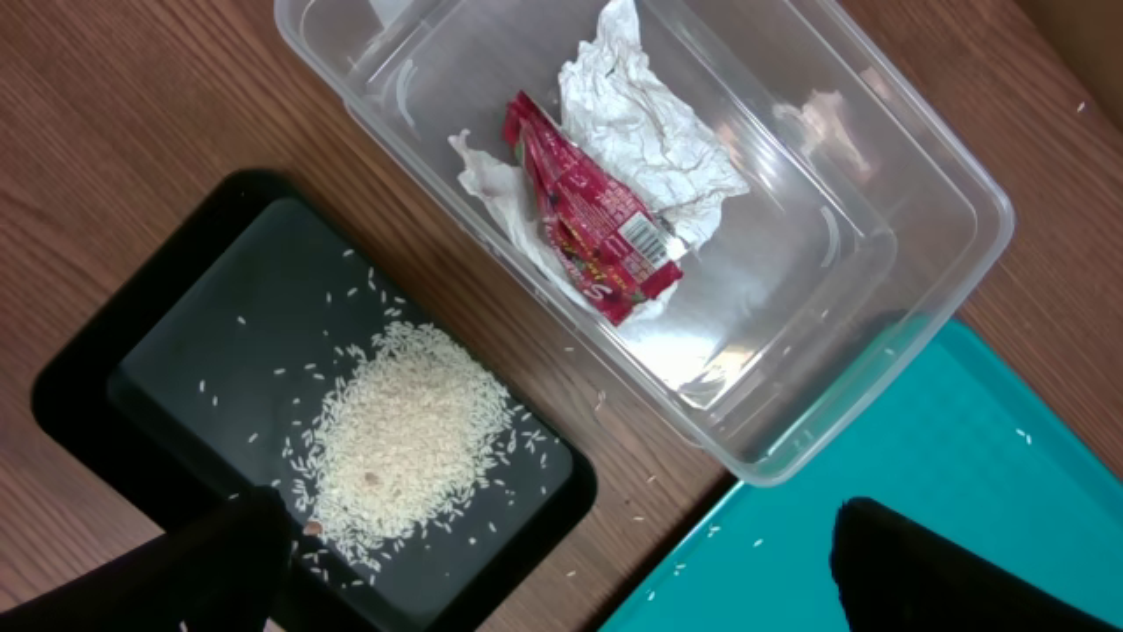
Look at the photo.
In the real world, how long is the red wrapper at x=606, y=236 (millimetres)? about 129 millimetres
